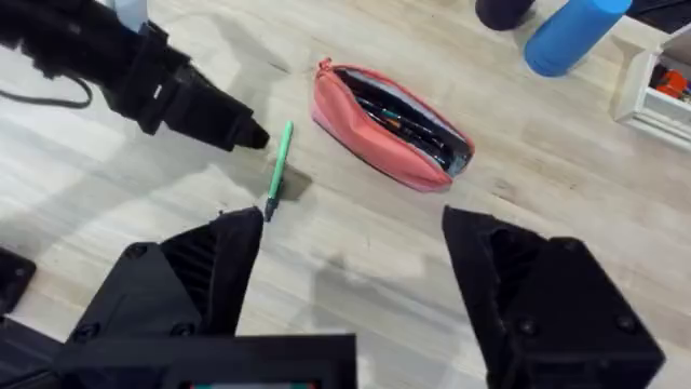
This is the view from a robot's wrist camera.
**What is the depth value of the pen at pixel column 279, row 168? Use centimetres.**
The depth is 54.3 cm.

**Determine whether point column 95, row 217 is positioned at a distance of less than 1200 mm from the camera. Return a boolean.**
true

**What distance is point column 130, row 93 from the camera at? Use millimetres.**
Roughly 285 mm from the viewpoint.

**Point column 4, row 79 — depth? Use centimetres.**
Around 55.2 cm.

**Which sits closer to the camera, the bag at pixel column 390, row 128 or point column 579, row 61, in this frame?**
The bag at pixel column 390, row 128.

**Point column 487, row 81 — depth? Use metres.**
Its depth is about 0.593 m.

